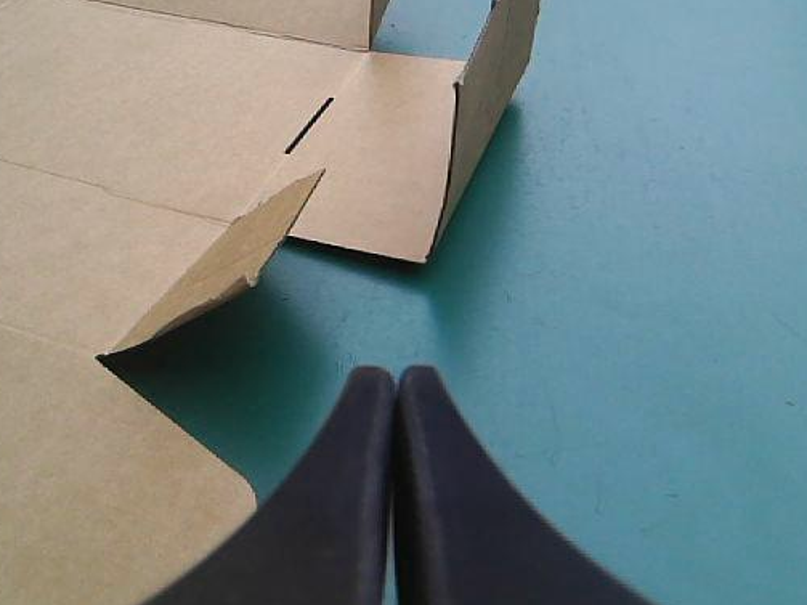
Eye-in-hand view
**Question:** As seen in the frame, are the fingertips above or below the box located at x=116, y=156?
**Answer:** below

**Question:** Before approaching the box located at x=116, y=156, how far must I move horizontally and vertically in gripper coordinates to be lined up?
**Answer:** 15.0 cm left; 5.2 cm down

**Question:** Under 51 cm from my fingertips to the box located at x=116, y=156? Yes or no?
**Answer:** yes

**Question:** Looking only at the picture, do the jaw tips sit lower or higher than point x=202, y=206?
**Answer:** lower

